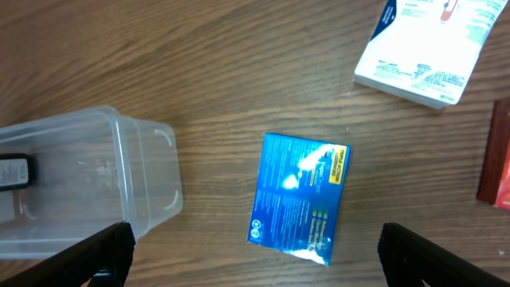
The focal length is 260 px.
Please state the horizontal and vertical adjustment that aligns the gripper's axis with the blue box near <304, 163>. 1.8 inches right, then 1.9 inches down.
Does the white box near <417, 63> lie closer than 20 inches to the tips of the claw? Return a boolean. True
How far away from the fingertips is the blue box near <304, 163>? 6.1 inches.
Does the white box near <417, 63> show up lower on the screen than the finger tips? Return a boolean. False.
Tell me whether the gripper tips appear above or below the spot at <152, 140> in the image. Below.
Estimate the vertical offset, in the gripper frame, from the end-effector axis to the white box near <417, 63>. 1.7 inches up.
